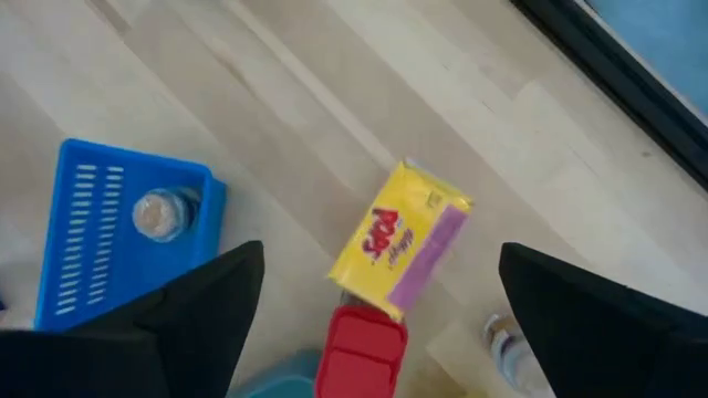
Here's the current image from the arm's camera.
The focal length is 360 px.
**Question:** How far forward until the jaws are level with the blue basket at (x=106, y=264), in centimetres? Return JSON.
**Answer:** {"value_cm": 16.7}

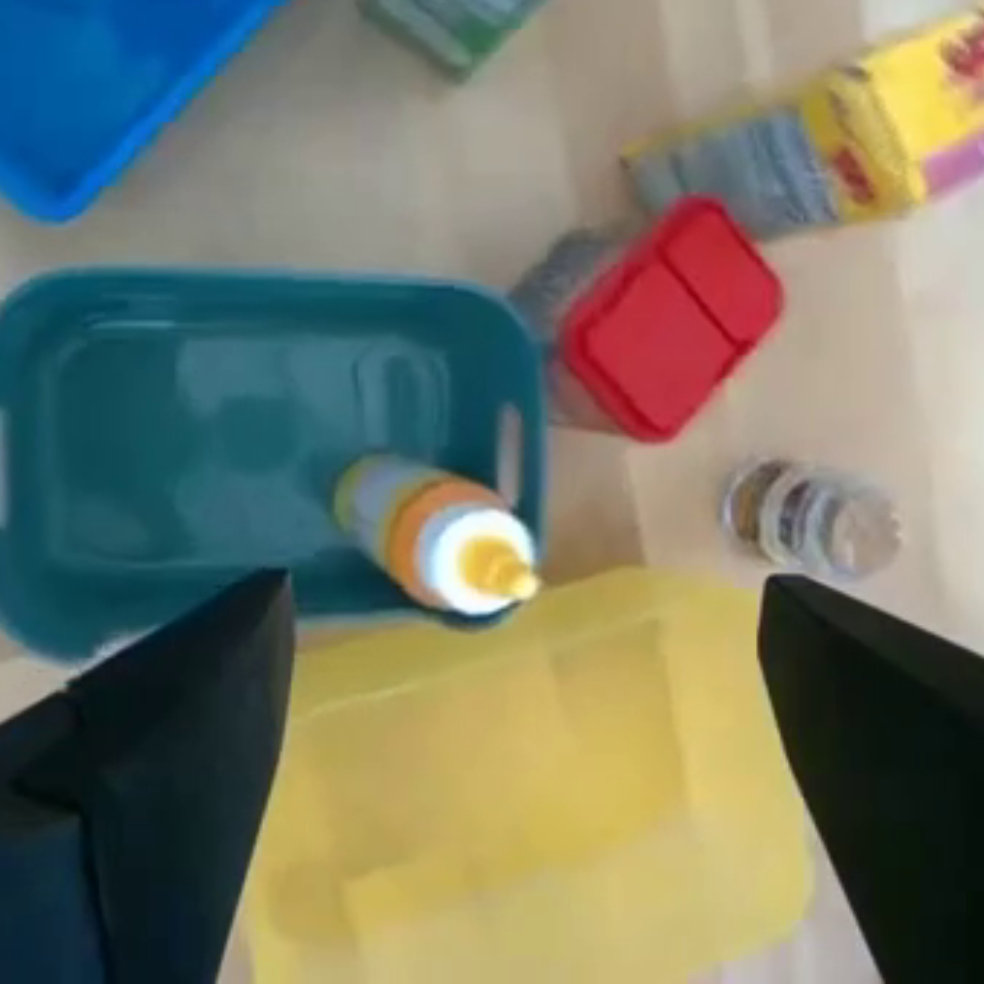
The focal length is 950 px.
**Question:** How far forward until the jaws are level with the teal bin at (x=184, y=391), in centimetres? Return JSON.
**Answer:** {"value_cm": 19.5}

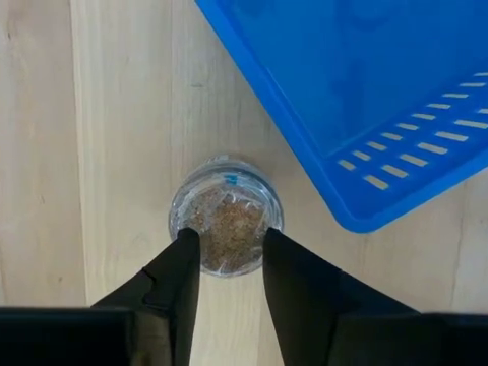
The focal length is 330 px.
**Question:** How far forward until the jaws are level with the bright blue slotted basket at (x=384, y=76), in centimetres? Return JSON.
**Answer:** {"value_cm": 4.5}

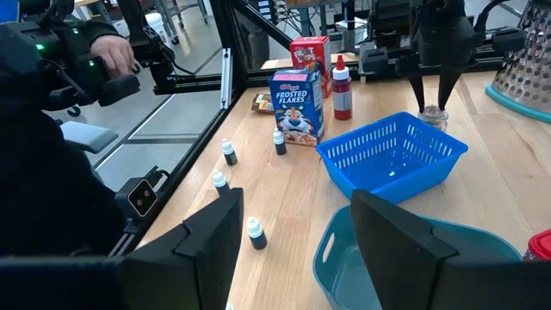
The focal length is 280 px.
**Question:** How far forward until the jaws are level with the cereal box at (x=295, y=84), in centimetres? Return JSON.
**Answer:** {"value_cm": 34.0}

